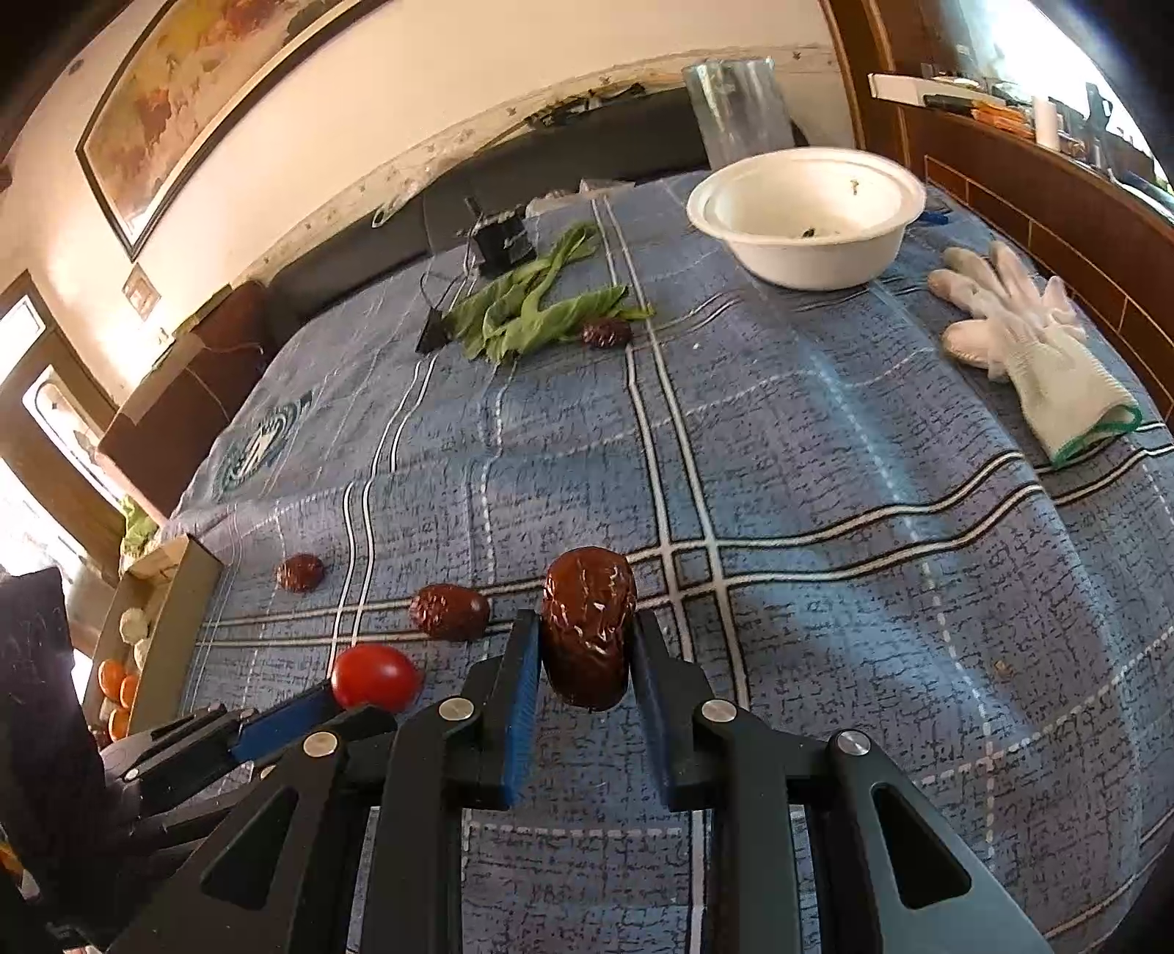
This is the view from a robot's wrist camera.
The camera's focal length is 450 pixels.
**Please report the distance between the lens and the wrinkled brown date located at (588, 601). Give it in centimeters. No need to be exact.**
Approximately 11 cm

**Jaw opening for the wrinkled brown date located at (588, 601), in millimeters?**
Approximately 22 mm

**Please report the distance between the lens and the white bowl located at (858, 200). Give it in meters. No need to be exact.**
Approximately 0.20 m

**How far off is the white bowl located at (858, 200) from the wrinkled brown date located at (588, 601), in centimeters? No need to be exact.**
Approximately 30 cm

